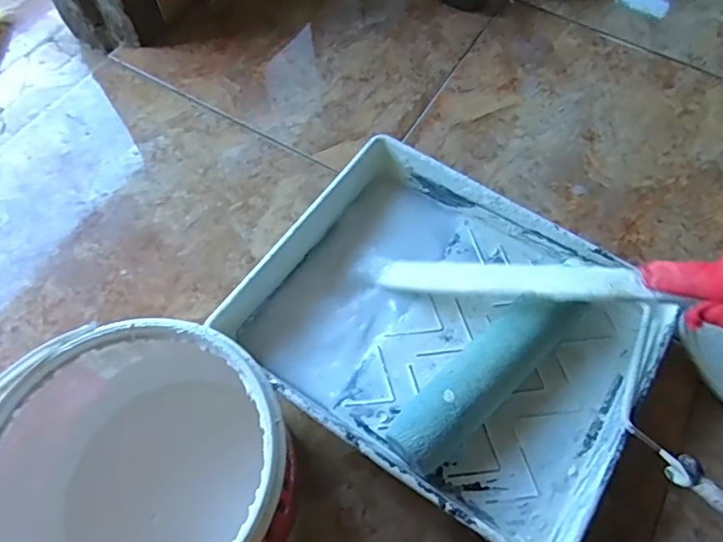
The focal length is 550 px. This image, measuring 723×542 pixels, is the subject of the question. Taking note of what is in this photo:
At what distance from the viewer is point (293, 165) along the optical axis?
662mm

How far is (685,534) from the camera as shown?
474 mm

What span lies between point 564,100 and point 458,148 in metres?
0.168

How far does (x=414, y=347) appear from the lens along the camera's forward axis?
0.530 metres

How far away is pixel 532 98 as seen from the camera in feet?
2.327

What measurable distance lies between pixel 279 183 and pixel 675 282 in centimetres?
43.4

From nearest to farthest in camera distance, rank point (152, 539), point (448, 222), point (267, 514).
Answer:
1. point (267, 514)
2. point (152, 539)
3. point (448, 222)

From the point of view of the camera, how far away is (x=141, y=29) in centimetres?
72.9

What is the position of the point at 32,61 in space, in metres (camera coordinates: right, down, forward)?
(-0.457, -0.293, 0.793)

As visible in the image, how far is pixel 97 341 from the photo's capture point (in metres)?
0.369

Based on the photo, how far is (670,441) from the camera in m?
0.509

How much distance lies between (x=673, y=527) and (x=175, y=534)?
420mm

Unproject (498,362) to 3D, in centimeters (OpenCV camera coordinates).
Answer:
(11.4, 7.6, 45.6)

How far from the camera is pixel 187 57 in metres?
0.749

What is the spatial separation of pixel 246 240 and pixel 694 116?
58.5 cm

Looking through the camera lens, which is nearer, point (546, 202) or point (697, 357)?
point (697, 357)

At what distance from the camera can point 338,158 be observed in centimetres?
67.1

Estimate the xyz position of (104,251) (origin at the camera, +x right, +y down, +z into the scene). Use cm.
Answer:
(-27.5, -2.1, 61.2)

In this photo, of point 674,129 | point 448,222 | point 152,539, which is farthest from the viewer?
point 674,129

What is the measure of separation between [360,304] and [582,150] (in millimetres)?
349

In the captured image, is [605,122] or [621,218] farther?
[605,122]

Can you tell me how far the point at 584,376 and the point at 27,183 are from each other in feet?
2.091

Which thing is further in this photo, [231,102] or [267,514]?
[231,102]
